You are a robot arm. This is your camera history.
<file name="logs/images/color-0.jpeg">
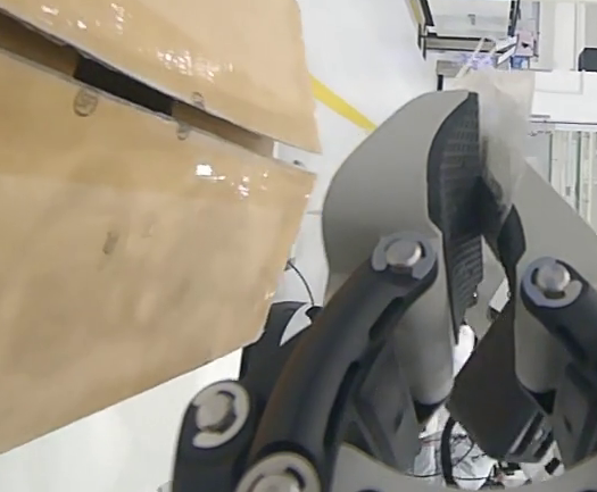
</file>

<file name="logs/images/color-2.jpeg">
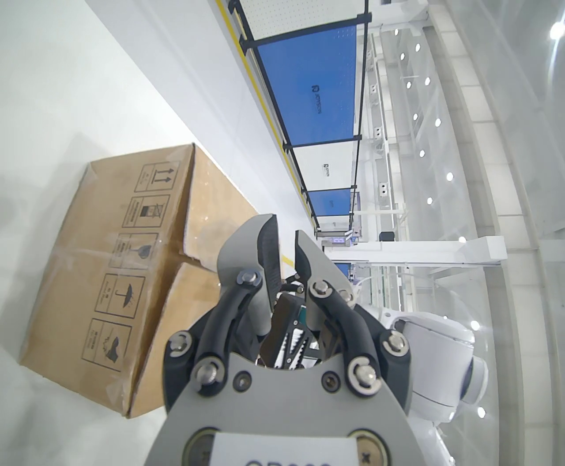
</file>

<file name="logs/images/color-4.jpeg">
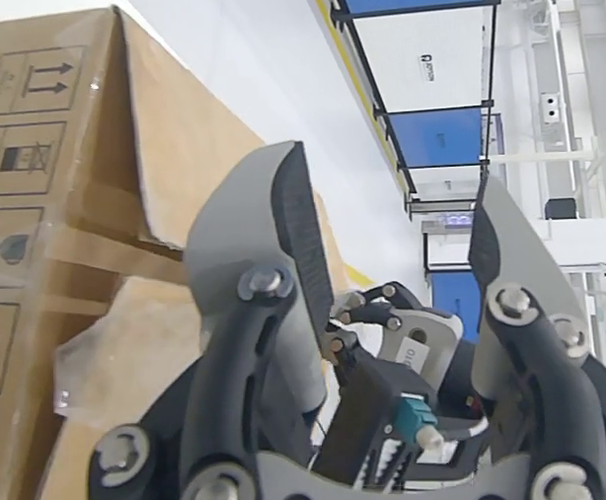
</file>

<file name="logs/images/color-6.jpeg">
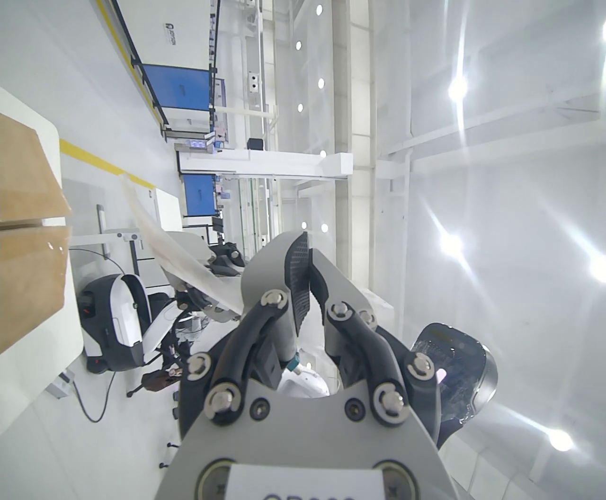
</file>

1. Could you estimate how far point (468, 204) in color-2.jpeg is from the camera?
487.6 cm
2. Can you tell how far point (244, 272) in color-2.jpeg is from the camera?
9.3 cm
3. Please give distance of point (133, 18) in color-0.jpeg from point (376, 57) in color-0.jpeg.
398.3 cm
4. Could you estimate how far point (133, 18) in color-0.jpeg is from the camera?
21.2 cm
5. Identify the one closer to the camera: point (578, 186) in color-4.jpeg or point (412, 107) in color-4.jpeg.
point (412, 107) in color-4.jpeg
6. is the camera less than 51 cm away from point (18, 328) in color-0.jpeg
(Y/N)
Y
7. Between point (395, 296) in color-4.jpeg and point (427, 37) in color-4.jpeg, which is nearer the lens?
point (395, 296) in color-4.jpeg
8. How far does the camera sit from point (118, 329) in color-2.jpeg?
15.7 cm
